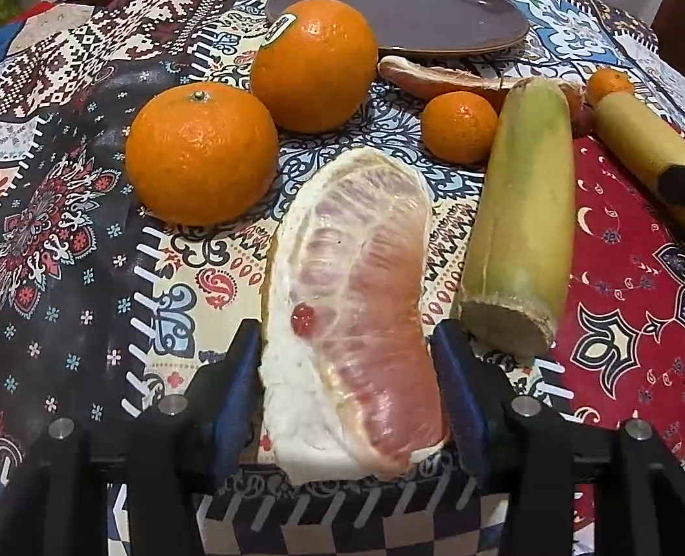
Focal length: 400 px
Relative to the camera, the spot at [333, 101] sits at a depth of 16 cm.
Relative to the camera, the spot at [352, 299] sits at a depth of 12 cm.
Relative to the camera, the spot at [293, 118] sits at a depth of 16 cm.
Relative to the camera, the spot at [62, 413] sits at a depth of 11 cm.
